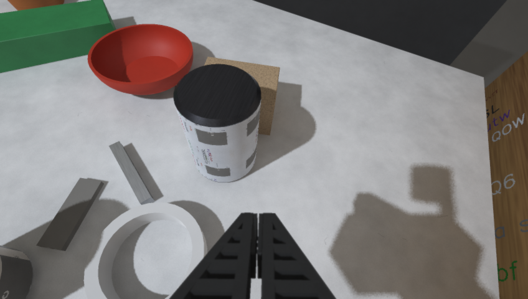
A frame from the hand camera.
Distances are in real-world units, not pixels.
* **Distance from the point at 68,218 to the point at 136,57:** 25.3 centimetres
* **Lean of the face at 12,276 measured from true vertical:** 0 degrees
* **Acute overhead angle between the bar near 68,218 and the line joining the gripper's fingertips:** 82 degrees
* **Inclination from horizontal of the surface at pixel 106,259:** 90 degrees
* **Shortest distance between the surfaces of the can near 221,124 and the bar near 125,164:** 5.5 centimetres
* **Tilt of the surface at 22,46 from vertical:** 0 degrees
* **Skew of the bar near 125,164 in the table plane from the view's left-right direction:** 51 degrees
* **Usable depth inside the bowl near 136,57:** 3.7 centimetres
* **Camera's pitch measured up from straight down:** 33 degrees
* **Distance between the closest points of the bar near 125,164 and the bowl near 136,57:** 6.8 centimetres
